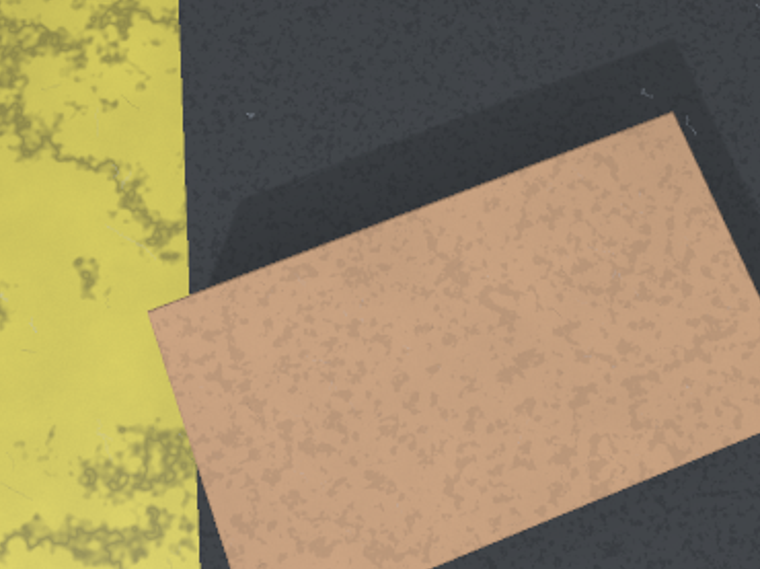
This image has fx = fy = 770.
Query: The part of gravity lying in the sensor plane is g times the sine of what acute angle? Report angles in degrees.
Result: 6
